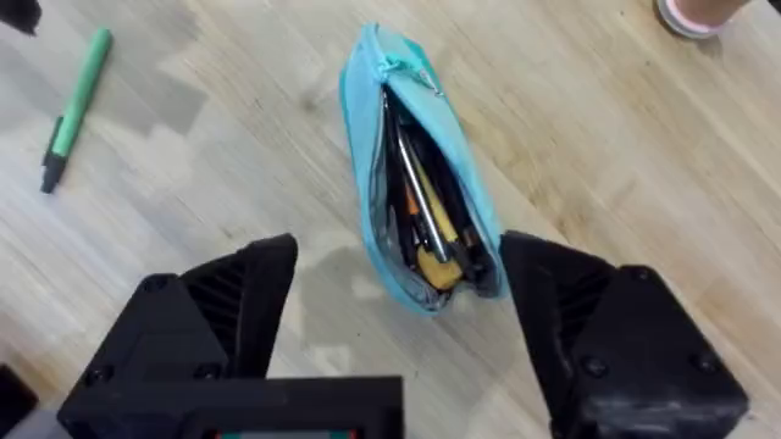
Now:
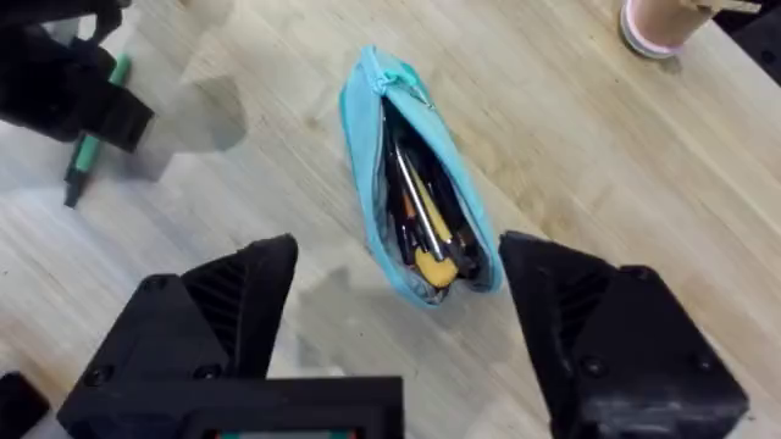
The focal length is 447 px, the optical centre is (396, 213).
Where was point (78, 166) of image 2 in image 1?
[56, 150]
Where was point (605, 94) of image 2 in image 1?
[634, 78]
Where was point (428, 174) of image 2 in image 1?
[433, 168]
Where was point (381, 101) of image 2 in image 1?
[382, 89]
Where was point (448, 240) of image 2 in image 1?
[453, 240]
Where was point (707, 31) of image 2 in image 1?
[754, 8]
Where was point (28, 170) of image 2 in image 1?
[7, 153]
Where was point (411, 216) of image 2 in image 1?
[414, 212]
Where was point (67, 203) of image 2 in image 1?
[44, 188]
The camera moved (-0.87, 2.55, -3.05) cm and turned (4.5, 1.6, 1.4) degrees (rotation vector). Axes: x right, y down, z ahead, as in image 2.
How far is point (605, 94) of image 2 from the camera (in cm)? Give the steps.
Same point in image 1: (634, 78)
Lens distortion: small
With the camera's turn undone = (634, 78) rotated by (-4.5, -1.6, -1.4) degrees = (611, 112)
Disparity in y = 112 - 94 = 18 px
Pixels from centre = 112 - 213 = -101 px
Depth = (focal length · move down - pixels from centre · move ahead) / disparity = (447 · 2.55 - (-101) · (-3.05)) / 18 = (1139.85 - 308.05) / 18 = 831.8 / 18 = 46.2 cm
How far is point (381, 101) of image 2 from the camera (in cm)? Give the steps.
Same point in image 1: (382, 89)
Lens distortion: small
With the camera's turn undone = (382, 89) rotated by (-4.5, -1.6, -1.4) degrees = (367, 126)
Disparity in y = 126 - 101 = 25 px
Pixels from centre = 126 - 213 = -87 px
Depth = (focal length · move down - pixels from centre · move ahead) / disparity = (447 · 2.55 - (-87) · (-3.05)) / 25 = (1139.85 - 265.35) / 25 = 874.5 / 25 = 35.0 cm
